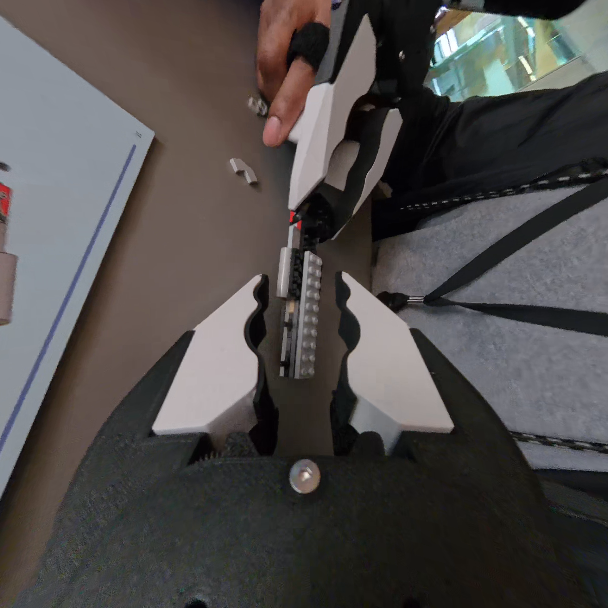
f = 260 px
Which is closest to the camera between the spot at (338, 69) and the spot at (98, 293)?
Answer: The spot at (98, 293)
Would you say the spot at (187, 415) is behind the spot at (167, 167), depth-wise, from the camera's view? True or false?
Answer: False
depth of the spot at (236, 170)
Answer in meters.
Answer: 0.172 m
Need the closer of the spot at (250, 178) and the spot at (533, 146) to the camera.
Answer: The spot at (250, 178)
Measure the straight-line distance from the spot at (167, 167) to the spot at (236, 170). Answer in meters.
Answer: 0.048 m
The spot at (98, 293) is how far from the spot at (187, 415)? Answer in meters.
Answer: 0.071 m
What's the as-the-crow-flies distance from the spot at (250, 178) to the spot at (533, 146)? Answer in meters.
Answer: 0.309 m
